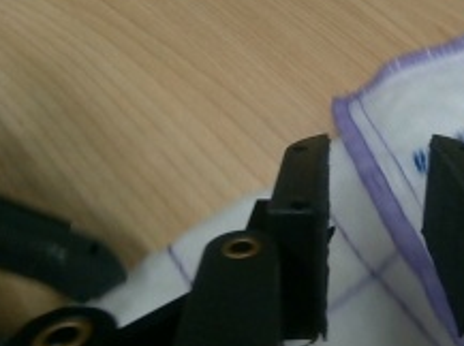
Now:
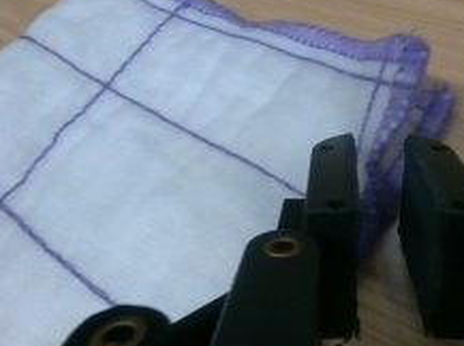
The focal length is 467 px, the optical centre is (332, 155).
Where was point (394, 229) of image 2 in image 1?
on the gripper
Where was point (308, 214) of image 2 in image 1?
on the gripper
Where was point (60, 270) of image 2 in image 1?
out of view
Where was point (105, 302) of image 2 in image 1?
out of view
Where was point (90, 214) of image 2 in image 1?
out of view
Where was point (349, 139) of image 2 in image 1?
on the gripper
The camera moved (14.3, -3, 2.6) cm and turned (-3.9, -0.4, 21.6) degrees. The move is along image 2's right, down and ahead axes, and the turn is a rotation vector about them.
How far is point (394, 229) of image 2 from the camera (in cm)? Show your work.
Same point in image 1: it moves with the camera, so can't triangulate
Depth by eye ~ 9.6 cm
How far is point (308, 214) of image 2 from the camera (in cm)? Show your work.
Same point in image 1: it moves with the camera, so can't triangulate
Depth by eye ~ 7.4 cm
